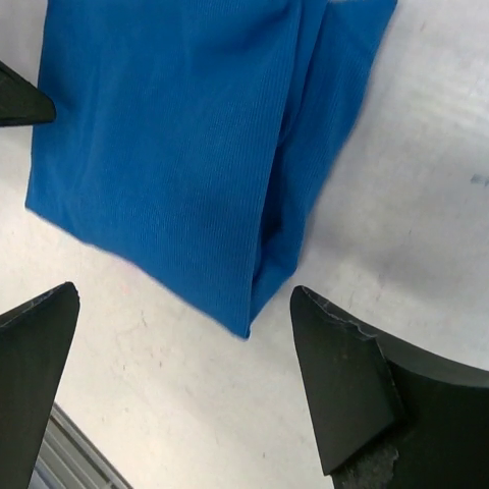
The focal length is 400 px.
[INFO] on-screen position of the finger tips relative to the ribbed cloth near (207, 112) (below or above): Below.
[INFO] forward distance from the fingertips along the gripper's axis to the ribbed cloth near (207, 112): 101 mm.
